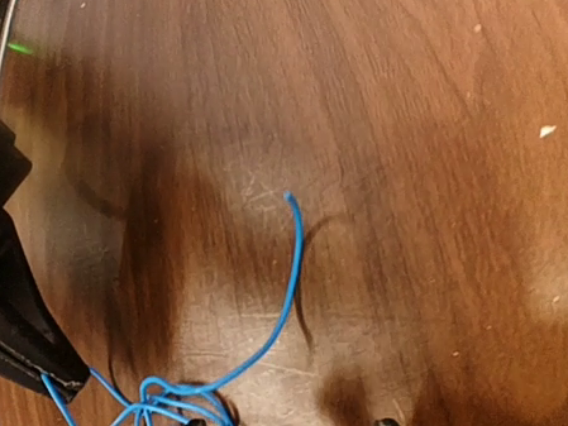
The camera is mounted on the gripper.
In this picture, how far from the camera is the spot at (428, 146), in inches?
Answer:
4.5in
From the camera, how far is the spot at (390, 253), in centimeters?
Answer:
11.5cm
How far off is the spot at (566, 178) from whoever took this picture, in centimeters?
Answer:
9.7cm
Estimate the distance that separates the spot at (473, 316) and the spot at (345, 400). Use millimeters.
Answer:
42mm
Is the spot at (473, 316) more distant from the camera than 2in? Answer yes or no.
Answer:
yes
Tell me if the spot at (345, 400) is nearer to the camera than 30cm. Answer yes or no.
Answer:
yes
